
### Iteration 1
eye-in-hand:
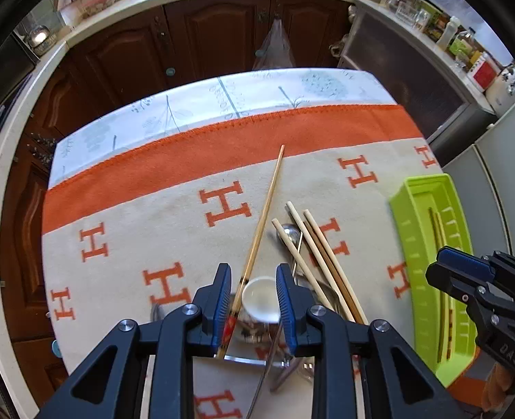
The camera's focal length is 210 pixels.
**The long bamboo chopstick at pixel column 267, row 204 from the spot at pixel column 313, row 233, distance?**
5.8 centimeters


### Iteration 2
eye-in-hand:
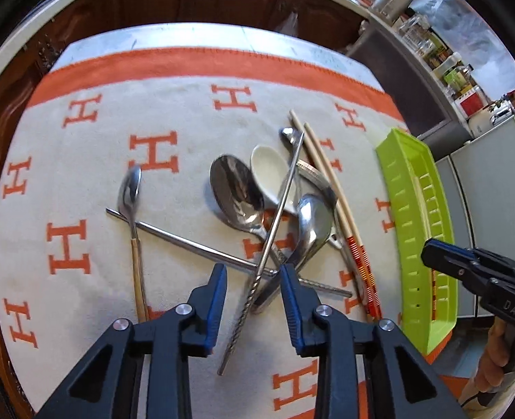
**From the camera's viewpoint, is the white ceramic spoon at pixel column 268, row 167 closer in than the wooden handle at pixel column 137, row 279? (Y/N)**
N

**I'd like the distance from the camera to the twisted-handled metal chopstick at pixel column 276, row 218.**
17.2 centimeters

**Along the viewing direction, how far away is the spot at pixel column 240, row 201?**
16.0 centimeters


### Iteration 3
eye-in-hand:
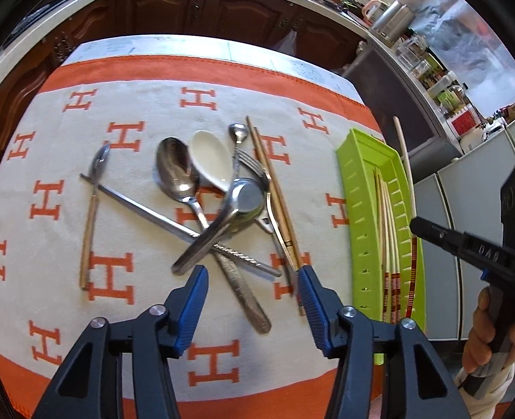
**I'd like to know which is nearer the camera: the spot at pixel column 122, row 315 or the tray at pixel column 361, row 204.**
the spot at pixel column 122, row 315

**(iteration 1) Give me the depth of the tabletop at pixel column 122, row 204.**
22.0 centimeters

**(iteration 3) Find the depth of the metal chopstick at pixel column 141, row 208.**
17.2 centimeters

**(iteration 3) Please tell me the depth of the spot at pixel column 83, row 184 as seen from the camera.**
15.9 centimeters

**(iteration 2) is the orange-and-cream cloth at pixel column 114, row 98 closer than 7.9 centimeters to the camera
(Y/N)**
N

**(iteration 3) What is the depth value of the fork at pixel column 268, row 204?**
22.0 centimeters

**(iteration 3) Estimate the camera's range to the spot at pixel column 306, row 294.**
9.5 centimeters

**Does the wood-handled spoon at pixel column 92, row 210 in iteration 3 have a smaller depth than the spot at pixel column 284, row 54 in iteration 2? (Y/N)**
Y

